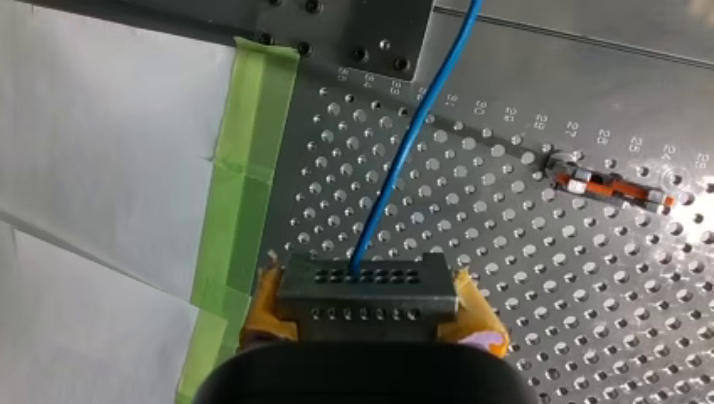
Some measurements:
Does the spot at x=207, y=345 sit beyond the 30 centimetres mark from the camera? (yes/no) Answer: yes
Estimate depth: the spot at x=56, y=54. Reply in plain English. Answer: Estimated at 42.1 centimetres.
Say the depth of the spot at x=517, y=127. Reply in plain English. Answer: Somewhere near 34.0 centimetres.
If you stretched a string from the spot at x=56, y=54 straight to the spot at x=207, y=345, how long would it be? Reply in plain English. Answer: About 27.2 centimetres.
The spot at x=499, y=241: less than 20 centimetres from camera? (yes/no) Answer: no
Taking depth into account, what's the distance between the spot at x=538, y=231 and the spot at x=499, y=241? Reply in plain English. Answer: Roughly 2.7 centimetres.
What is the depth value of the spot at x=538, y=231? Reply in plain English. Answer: Maybe 34.7 centimetres.
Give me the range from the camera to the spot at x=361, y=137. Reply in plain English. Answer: Approximately 36.6 centimetres.
